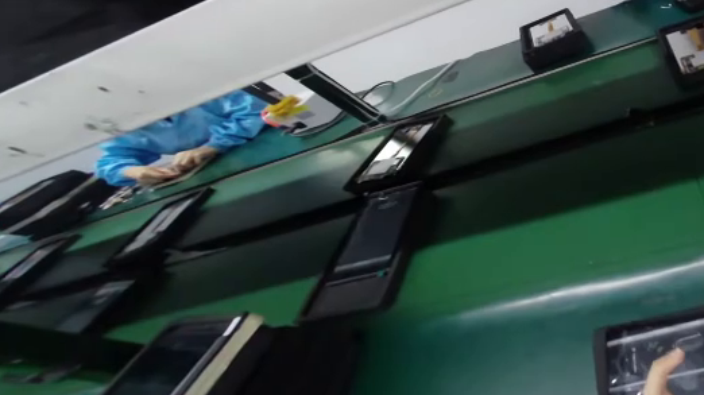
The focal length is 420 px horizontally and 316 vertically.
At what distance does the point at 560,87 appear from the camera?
0.79 m

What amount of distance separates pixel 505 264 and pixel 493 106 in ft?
1.63

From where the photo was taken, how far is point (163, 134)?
2.11 m

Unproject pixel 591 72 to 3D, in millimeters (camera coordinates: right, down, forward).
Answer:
(410, -312, 746)

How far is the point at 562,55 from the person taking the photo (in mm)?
842

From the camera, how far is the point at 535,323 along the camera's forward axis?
49.5 cm

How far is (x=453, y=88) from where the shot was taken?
110.6 cm

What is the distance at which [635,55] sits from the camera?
2.192 feet

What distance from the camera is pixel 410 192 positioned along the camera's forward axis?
82.9 cm

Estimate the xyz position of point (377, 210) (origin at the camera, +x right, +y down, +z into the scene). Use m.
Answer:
(0.034, 0.034, 0.872)

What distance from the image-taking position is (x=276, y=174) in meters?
1.54

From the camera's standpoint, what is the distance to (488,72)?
1.05 meters

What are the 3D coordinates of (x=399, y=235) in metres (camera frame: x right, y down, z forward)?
(0.063, 0.084, 0.785)
